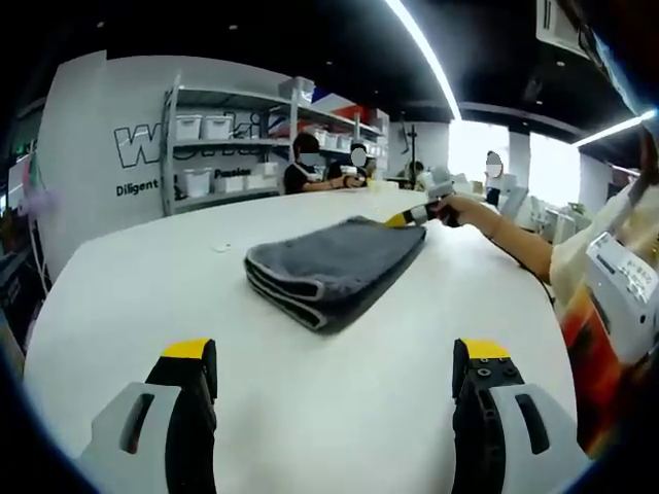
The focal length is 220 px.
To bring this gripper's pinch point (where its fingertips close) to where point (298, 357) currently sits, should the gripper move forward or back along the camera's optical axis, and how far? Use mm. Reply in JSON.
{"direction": "forward", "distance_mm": 48}

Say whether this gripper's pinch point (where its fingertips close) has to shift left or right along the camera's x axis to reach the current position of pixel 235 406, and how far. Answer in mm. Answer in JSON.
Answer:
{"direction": "left", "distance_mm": 69}

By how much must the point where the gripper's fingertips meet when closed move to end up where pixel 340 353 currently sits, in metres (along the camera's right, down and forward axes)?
(0.009, 0.044, 0.055)

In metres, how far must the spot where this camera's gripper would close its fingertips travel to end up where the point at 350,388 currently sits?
0.06

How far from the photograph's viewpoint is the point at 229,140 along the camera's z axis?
5.865 ft

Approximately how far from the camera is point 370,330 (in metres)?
0.21

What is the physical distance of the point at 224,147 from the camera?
231.5 centimetres

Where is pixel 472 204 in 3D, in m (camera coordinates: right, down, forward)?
(0.310, -0.095, 0.410)

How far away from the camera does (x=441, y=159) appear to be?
5400 millimetres

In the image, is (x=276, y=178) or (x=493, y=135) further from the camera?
(x=493, y=135)

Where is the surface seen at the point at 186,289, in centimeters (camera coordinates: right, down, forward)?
(-20.8, 6.1, 25.7)

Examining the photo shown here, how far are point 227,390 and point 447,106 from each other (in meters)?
6.29

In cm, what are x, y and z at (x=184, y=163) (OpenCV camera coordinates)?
(-171.8, -97.3, 197.2)

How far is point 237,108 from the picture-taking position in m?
2.28

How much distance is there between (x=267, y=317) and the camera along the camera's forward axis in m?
0.22

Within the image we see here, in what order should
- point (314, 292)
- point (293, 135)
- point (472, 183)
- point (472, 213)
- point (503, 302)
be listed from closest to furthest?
point (314, 292) → point (503, 302) → point (472, 213) → point (293, 135) → point (472, 183)

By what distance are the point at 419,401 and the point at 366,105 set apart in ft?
19.05

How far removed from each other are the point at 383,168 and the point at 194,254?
5.18 metres

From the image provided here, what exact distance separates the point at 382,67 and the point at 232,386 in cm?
438.2

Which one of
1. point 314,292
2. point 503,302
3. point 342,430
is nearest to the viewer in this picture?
point 342,430

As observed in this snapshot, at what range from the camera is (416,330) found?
204mm

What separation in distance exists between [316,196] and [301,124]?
2771 mm

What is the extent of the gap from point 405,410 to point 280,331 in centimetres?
13.8

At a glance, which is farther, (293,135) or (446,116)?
(446,116)

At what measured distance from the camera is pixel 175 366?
0.222ft

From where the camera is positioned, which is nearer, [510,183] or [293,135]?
[293,135]

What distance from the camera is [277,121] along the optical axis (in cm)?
287.0
